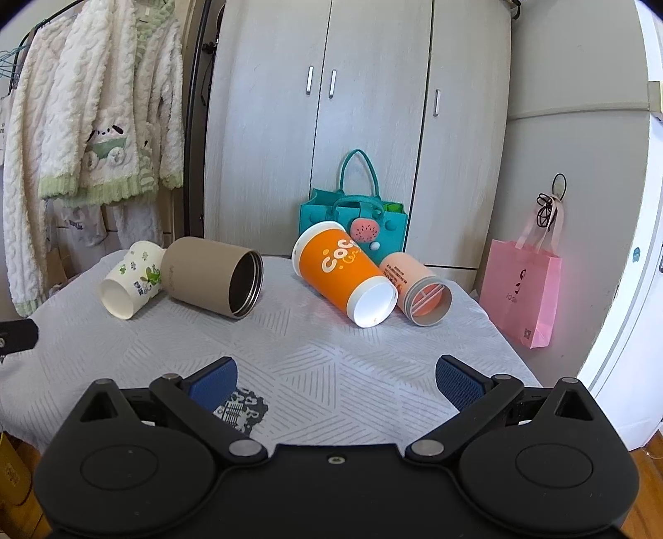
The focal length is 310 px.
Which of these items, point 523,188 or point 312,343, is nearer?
point 312,343

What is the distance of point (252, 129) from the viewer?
0.842m

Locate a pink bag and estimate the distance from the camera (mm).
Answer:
[524,290], 763 mm

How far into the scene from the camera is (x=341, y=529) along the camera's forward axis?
0.123 ft

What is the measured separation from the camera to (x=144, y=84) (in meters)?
0.573

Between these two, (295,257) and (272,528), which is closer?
(272,528)

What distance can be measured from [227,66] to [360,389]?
989mm

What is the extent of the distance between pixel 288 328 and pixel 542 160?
38.06 inches

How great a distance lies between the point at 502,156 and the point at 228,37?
42.18 inches

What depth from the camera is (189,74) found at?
798mm

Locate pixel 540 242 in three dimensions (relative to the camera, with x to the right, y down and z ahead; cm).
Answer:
(58.2, -13.3, 73.2)

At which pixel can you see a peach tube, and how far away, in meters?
[419,288], 0.334 meters

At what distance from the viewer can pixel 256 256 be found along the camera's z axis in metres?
0.330

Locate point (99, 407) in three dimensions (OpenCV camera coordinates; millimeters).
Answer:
(-69, 34, 65)

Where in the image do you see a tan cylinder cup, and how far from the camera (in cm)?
(214,276), 28.3 cm

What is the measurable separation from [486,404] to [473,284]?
4.018 feet

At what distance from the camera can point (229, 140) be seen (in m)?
0.846

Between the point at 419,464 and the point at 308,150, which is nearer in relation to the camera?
the point at 419,464

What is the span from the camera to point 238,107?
80.4cm

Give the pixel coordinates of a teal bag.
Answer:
(352, 226)

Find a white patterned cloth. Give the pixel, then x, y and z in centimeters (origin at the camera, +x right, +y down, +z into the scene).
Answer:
(332, 344), at (-0.3, 5.4, 29.9)

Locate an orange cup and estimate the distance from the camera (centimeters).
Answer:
(344, 272), 33.5 centimeters

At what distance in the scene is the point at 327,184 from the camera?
94.4cm
